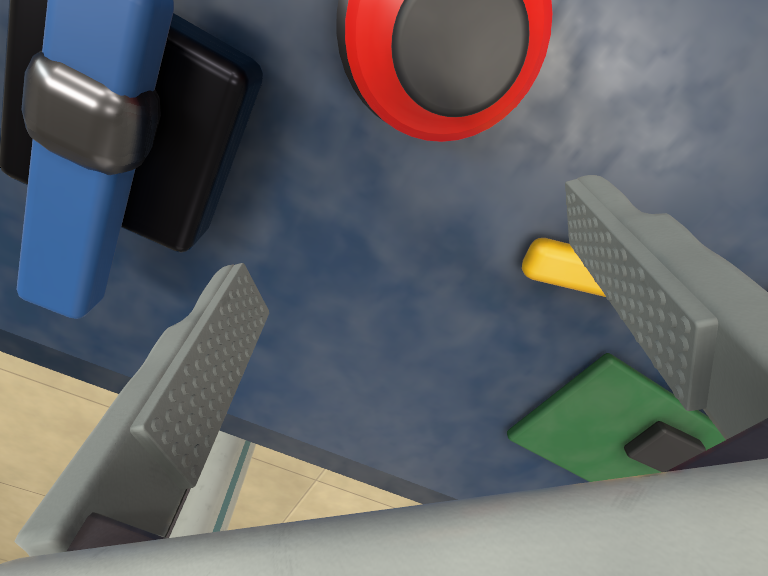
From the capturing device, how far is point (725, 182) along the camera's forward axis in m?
0.324

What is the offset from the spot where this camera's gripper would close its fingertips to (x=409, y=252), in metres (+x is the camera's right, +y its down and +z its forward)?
(0.015, -0.018, 0.219)

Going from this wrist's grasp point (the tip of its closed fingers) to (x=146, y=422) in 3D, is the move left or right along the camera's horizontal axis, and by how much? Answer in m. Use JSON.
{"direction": "left", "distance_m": 0.056}

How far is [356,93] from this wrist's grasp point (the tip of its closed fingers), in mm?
184

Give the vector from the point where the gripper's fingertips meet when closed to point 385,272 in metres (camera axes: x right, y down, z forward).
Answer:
(-0.005, -0.002, 0.230)

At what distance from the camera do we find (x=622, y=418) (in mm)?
440

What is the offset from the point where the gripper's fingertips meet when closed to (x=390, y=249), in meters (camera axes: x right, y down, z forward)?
(-0.001, -0.020, 0.218)

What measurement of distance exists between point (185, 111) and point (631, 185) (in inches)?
12.22

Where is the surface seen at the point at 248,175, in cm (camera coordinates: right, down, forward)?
(-10.3, -8.5, 33.4)

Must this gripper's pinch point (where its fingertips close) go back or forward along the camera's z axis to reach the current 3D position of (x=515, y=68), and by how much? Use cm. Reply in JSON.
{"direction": "forward", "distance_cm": 2.3}

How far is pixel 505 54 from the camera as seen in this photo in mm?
166

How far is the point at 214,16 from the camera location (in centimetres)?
27.9

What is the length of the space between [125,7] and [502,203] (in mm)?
258

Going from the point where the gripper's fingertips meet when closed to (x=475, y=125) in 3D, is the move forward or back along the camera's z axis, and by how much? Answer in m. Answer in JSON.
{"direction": "forward", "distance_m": 0.082}

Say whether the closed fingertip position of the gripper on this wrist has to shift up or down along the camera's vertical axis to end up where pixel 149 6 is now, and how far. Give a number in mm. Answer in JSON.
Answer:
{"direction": "up", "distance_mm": 120}

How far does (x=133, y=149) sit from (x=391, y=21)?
15.6cm

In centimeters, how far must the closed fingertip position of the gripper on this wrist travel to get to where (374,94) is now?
11.6

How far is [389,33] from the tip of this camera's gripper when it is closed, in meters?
0.113

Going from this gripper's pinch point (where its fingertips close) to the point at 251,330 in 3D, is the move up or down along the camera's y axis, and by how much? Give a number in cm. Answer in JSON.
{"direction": "down", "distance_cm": 2.5}

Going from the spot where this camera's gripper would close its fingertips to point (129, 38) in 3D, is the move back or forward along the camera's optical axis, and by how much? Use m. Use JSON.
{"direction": "forward", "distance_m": 0.064}
